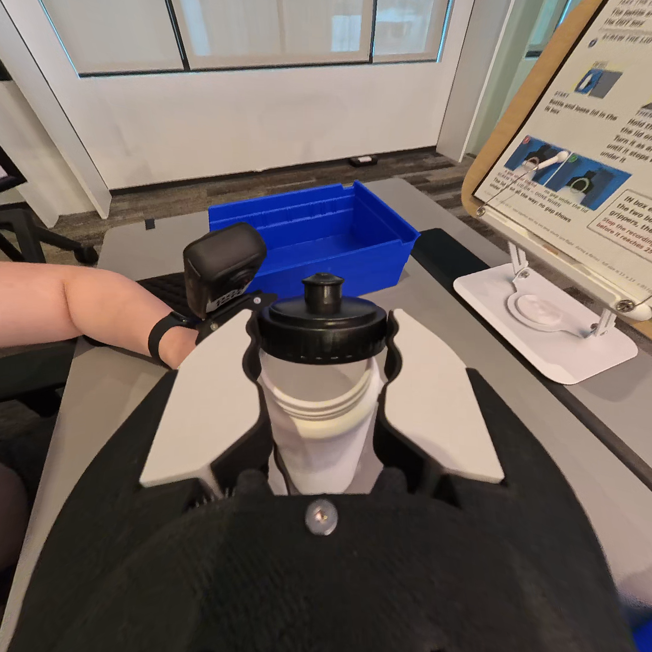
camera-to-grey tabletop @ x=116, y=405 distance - 34 centimetres.
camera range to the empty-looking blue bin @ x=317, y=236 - 57 centimetres.
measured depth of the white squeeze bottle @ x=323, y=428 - 13 centimetres.
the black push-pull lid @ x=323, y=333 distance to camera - 11 centimetres.
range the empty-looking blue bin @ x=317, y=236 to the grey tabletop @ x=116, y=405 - 44 centimetres.
